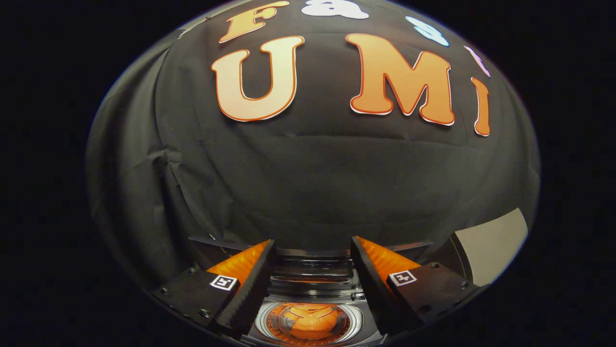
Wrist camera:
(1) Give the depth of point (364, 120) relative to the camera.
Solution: The camera sees point (364, 120) at a depth of 363 mm.
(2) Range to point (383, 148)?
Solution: In camera coordinates, point (383, 148) has a depth of 396 mm.
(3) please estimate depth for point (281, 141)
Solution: The depth of point (281, 141) is 431 mm.
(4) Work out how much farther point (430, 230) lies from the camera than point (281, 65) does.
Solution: Point (430, 230) is farther from the camera than point (281, 65) by 242 mm.
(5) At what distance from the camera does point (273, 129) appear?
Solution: The camera sees point (273, 129) at a depth of 414 mm.
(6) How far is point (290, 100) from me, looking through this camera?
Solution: The distance from the camera to point (290, 100) is 361 mm.
